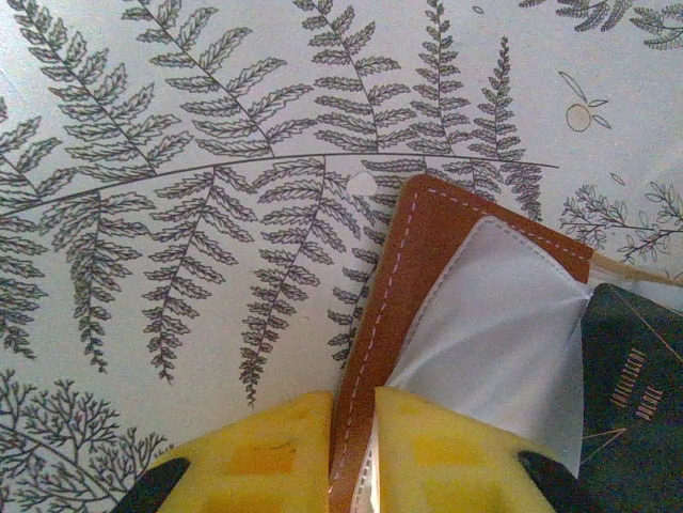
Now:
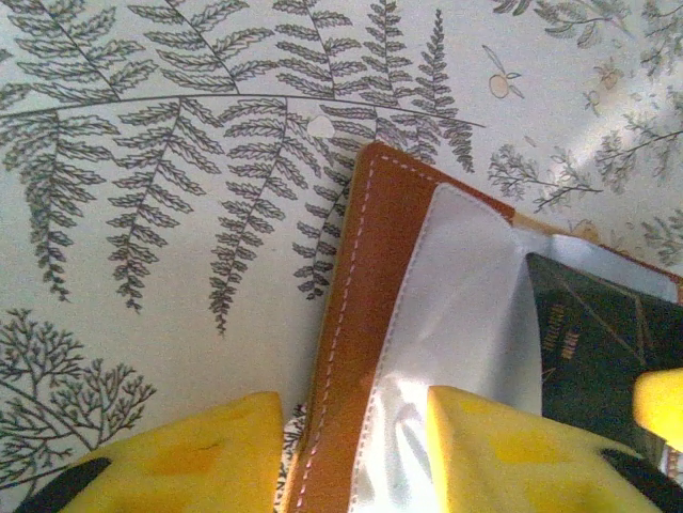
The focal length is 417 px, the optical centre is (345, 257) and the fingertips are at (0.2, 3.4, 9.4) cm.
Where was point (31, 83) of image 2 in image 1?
[77, 167]
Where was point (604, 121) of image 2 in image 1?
out of view
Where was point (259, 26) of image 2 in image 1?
[297, 82]
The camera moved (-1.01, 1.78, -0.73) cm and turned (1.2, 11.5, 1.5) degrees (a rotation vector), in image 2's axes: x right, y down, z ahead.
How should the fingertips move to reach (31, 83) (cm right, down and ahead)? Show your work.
Same point in image 1: (77, 167)
Lens distortion: small
With the camera's turn undone = (77, 167) rotated by (-1.2, -11.5, -1.5) degrees = (-62, 171)
Parallax in x = -62 - 31 = -93 px
Pixels from centre = -62 - 345 = -407 px
Depth = (focal length · move right - pixels from centre · move ahead) / parallax = (417 · (-1.01) - (-407) · (-0.73)) / (-93) = (-421.17 - 297.11) / (-93) = -718.28 / (-93) = 7.7 cm
Right of the camera = (x - centre x) · depth / focal length = (31 - 345) · 7.7 / 417 = -5.8 cm
Down from the camera = (y - centre y) · depth / focal length = (83 - 257) · 7.7 / 417 = -3.2 cm
From the fingertips = (right, down, depth) - fingertips = (-5.8, -3.2, 7.7) - (0.2, 3.4, 9.4) = (-6.0, -6.6, -1.7) cm
Is that point where the fingertips would close? no
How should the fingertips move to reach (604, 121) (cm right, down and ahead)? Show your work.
Same point in image 1: out of view, so can't triangulate
Depth ≈ 16.1 cm
Right of the camera = (x - centre x) · depth / focal length = (604 - 345) · 16.1 / 417 = 10.0 cm
Down from the camera = (y - centre y) · depth / focal length = (121 - 257) · 16.1 / 417 = -5.3 cm
From the fingertips = (right, down, depth) - fingertips = (10.0, -5.3, 16.1) - (0.2, 3.4, 9.4) = (9.8, -8.7, 6.7) cm
Is that point where the fingertips would close? no
